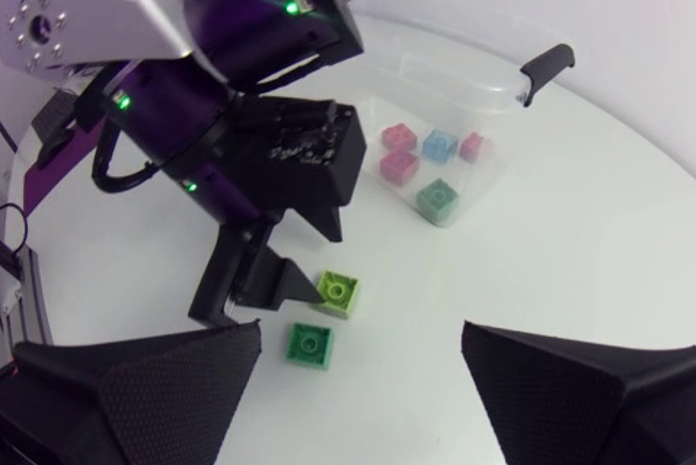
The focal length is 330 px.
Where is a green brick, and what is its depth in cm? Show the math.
Pixel: (312, 337)
Opposite edges: (307, 365), (314, 326)
Size in the image = √((314 − 307)² + (365 − 326)²) = 40 px
True size ≈ 3.3 cm
Depth = focal length × true size / size in the image = 330 × 3.3 / 40 = 27.2 cm
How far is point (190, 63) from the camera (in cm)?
11.5
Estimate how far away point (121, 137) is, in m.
0.477
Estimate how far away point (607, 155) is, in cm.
38.9
